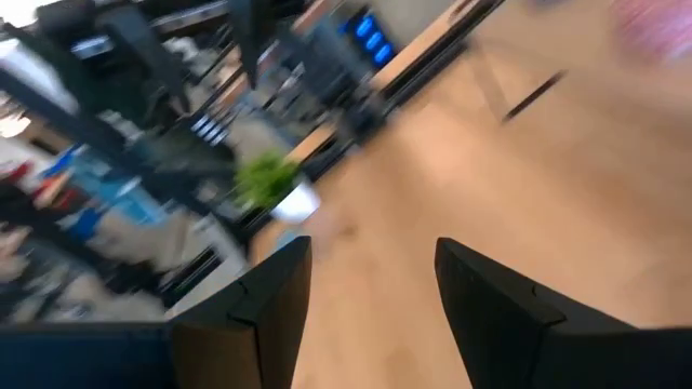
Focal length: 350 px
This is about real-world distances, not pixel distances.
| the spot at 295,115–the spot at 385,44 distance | 87.4 centimeters |
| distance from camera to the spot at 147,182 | 65.0 centimeters |
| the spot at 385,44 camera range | 262.5 centimeters |
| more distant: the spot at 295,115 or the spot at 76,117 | The spot at 295,115 |
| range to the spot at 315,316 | 51.7 centimeters |
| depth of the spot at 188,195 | 68.9 centimeters |
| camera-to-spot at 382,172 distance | 61.4 centimeters |
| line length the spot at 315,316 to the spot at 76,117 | 50.3 centimeters |
